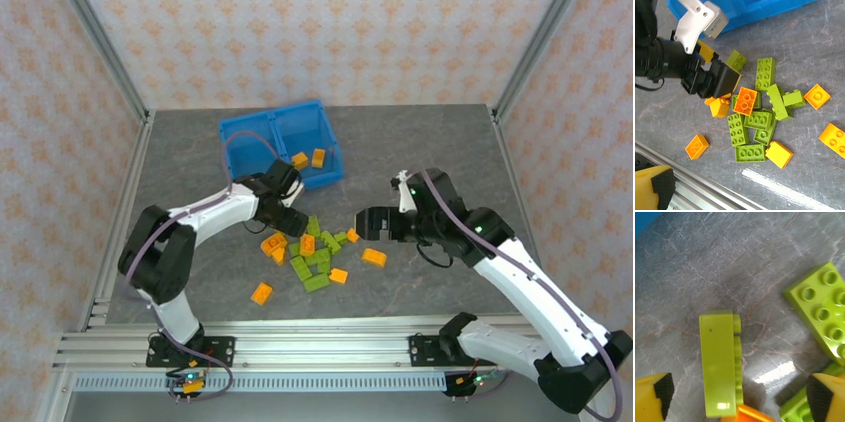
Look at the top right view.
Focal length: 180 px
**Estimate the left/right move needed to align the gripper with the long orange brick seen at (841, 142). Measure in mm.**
122 to the right

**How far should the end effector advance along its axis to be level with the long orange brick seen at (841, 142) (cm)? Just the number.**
14.6

